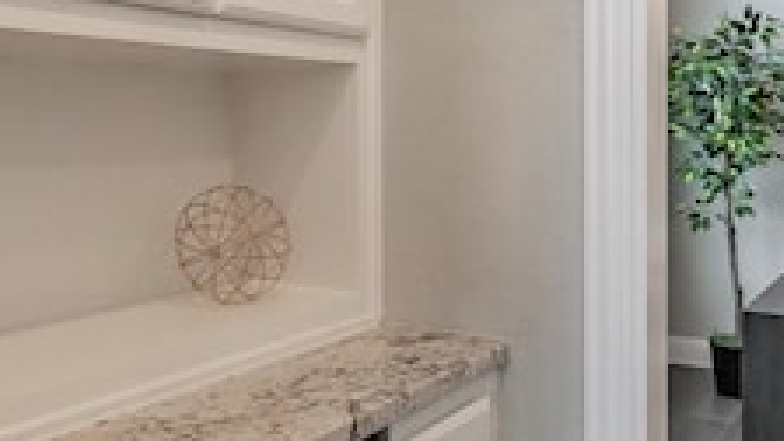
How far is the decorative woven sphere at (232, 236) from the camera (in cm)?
162.1
